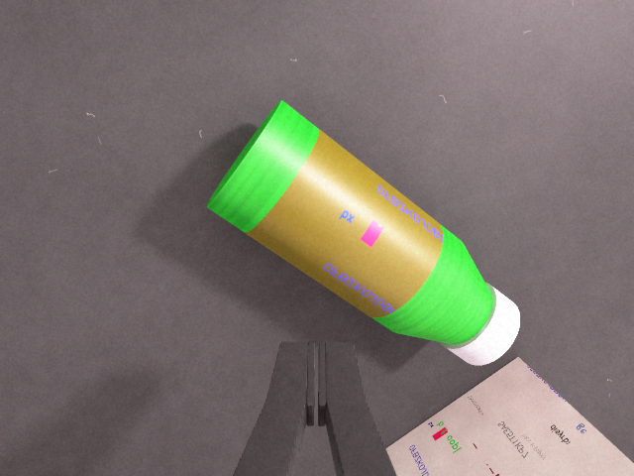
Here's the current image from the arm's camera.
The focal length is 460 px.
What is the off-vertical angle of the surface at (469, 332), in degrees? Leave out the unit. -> 67
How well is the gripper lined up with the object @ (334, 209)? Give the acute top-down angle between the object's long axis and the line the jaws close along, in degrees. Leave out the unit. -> 37
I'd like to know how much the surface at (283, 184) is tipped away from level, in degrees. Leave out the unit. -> 3
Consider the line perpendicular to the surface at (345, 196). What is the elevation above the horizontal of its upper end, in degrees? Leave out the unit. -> 64
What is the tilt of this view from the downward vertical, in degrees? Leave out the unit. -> 18
